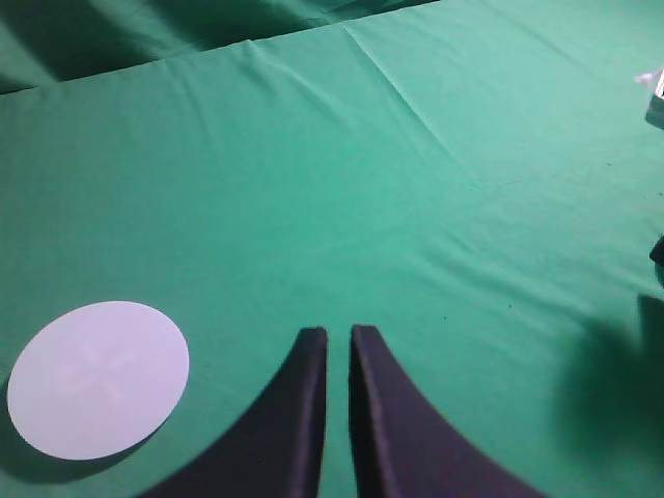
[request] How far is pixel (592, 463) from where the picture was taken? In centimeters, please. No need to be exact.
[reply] 33 cm.
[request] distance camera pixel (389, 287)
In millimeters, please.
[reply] 416 mm.
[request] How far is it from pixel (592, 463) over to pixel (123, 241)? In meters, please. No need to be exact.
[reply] 0.40 m.
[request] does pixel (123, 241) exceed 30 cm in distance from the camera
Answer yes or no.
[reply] Yes.
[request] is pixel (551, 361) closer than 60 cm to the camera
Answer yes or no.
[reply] Yes.
